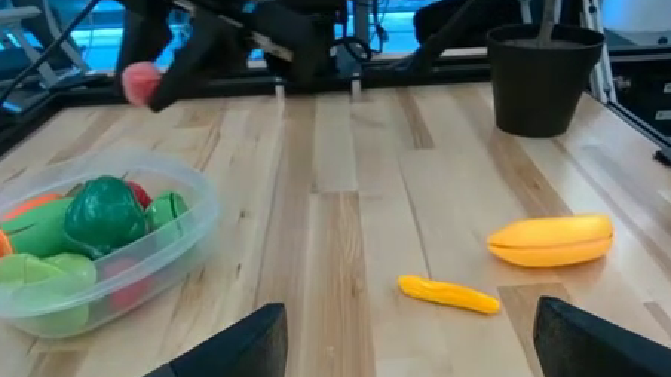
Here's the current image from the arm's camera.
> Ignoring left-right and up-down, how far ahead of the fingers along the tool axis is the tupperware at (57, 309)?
14.6 centimetres
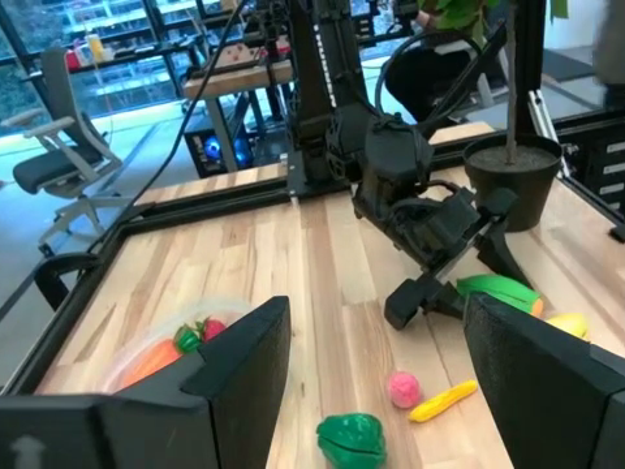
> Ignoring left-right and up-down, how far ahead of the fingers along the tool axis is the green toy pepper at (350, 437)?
15.1 centimetres
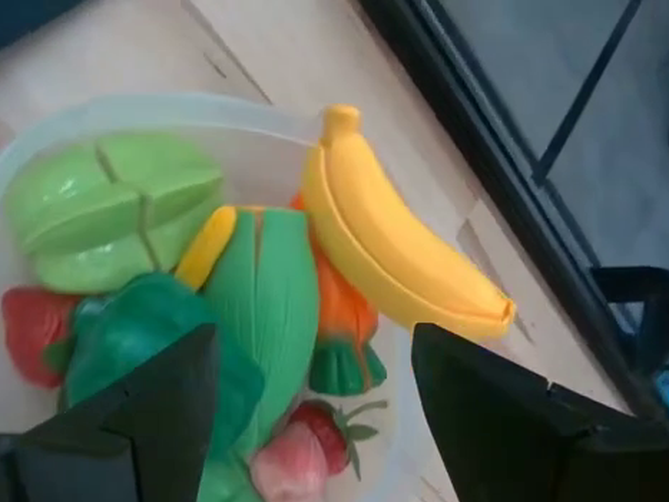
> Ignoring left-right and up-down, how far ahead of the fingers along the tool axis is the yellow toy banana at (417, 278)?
5.0 centimetres
